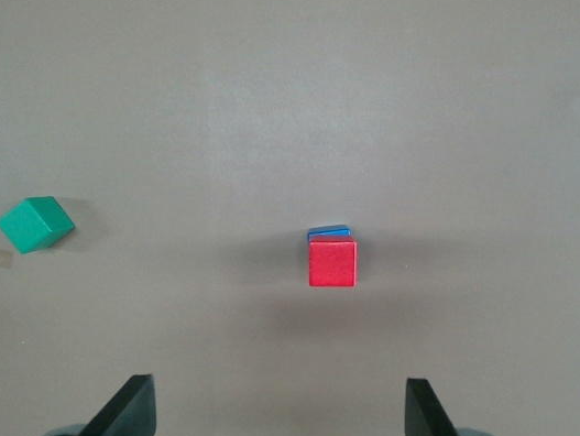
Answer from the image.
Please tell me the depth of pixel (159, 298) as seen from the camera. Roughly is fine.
56 centimetres
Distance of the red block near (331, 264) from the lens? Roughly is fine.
45 centimetres
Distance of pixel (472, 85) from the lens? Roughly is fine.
51 centimetres
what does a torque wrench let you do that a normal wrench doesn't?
it lets you tighten a bolt to a specific, measured torque.
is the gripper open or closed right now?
it's open, with a wide gap between its fingers.
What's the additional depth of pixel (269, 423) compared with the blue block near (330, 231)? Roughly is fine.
8 centimetres
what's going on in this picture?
a few coloured blocks sit on a plain grey surface, with the two dark fingers of a gripper showing at the bottom edge.
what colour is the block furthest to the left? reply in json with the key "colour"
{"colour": "green"}
